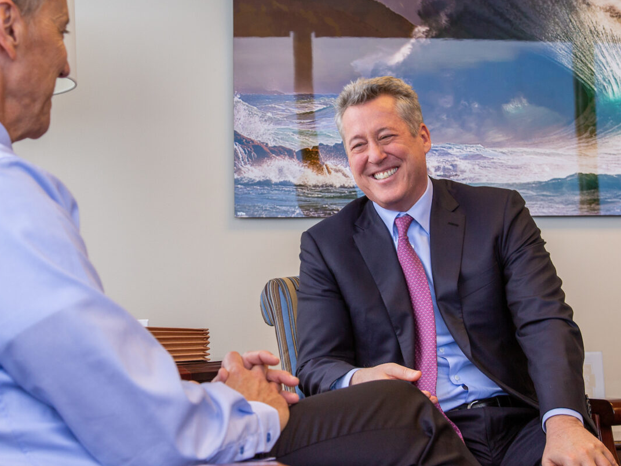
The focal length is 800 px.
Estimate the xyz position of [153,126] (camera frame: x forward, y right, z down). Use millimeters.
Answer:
(3072, -609, -411)

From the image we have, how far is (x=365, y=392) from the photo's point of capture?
1.45 m

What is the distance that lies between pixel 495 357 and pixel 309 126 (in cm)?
131

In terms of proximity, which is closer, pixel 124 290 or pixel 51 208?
pixel 51 208

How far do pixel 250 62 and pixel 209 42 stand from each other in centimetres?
19

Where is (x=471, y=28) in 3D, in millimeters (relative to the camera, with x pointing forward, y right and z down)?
(3161, 633, -803)

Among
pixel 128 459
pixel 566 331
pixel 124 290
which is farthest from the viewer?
pixel 124 290

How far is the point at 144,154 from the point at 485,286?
1.50 metres

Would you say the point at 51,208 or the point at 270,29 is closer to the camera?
the point at 51,208

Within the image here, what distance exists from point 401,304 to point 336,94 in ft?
3.92

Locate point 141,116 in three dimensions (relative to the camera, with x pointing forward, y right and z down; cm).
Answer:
(307, -66, -45)

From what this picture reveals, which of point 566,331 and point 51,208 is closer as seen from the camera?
point 51,208

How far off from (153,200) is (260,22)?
807 mm

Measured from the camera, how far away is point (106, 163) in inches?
120

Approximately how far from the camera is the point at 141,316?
3010mm

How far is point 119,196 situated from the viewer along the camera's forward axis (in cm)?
304

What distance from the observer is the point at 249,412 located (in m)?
1.23

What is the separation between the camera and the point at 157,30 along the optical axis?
311cm

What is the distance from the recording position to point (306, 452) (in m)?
1.38

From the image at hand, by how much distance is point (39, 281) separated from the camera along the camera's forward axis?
98 cm

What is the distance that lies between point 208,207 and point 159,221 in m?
0.19

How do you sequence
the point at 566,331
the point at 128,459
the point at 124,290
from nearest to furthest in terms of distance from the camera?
the point at 128,459
the point at 566,331
the point at 124,290

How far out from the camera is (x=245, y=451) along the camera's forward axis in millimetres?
1192
